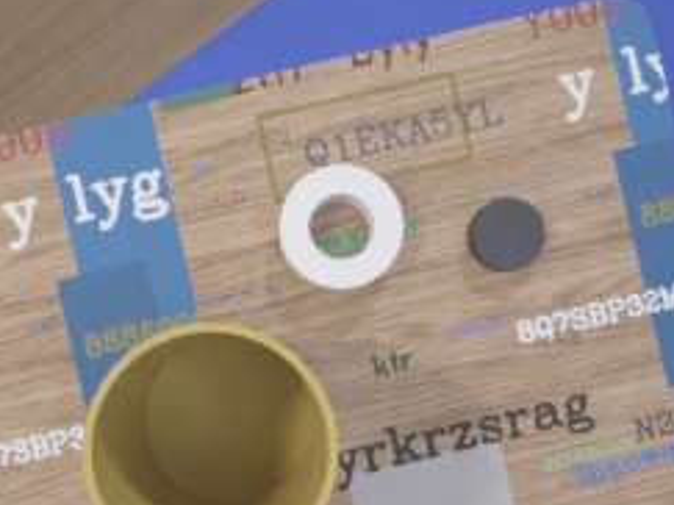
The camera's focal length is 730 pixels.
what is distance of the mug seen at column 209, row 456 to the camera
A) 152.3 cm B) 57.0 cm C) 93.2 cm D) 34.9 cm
D
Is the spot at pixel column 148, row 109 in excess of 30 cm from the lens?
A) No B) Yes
B
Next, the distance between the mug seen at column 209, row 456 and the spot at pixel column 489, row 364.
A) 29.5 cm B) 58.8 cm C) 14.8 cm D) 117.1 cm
C
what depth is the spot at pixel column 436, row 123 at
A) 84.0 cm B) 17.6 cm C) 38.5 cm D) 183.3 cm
C
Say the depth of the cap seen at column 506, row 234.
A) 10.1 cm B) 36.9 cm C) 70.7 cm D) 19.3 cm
B
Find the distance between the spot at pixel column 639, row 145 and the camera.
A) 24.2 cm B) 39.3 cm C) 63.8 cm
B
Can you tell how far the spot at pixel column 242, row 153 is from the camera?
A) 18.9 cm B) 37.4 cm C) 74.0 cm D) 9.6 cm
B
